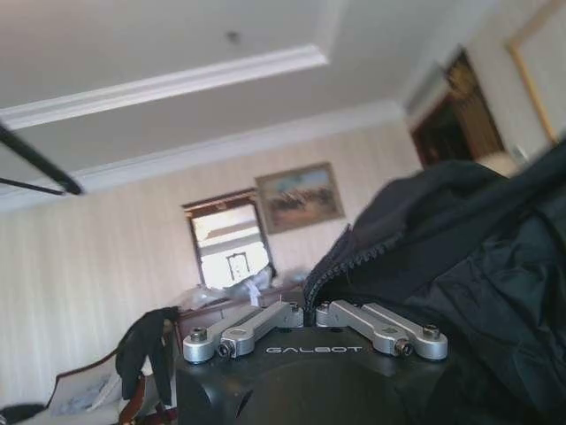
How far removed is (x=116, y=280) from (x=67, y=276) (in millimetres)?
470

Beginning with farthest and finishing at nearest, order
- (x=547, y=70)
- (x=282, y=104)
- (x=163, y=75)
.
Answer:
(x=282, y=104), (x=163, y=75), (x=547, y=70)

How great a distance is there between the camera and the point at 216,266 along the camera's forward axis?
3.390m

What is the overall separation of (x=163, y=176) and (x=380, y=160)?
230.3 centimetres

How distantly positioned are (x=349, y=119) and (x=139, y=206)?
241.2 centimetres

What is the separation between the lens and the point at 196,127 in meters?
3.303

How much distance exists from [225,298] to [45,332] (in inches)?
71.07

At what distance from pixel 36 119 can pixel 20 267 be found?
1.602 metres

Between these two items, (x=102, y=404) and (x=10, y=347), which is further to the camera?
(x=10, y=347)

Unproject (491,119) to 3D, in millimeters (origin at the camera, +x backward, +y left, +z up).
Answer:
(-2578, -1536, 725)

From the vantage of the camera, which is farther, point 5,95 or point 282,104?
point 282,104

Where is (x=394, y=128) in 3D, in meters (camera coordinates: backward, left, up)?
(-3.836, -1.212, 0.975)

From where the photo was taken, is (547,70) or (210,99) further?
(210,99)

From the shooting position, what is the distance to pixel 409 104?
3667 millimetres

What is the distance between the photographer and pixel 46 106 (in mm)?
2585

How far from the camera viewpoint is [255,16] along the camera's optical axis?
232.2 centimetres

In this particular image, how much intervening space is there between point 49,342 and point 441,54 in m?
4.352

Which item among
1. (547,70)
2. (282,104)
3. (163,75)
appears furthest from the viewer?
(282,104)

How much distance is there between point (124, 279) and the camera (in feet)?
11.059

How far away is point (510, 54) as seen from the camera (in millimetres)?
2267

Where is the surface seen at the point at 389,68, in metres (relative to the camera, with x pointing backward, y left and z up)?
(-3.213, -0.969, 1.377)

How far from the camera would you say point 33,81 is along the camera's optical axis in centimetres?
234.0

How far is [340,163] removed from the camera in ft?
12.212
